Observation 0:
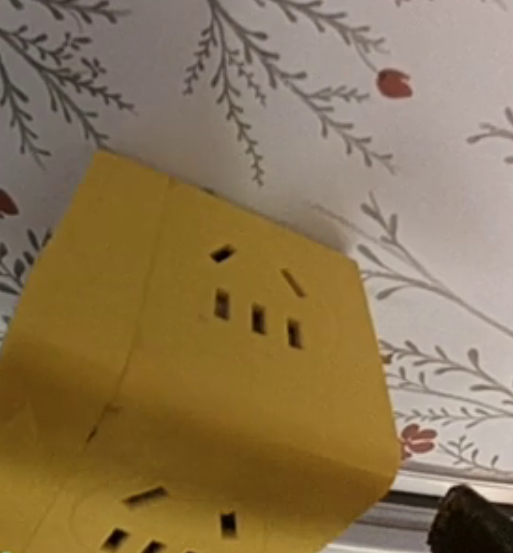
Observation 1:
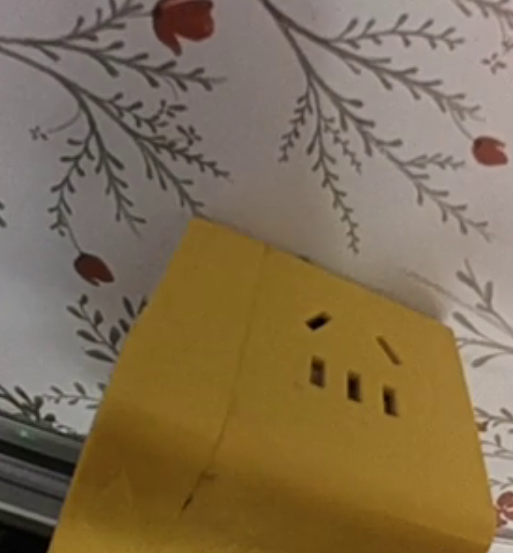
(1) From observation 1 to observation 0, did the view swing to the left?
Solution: No
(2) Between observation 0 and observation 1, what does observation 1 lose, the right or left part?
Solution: Right
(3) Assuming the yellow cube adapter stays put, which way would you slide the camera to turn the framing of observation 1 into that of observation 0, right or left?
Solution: Right
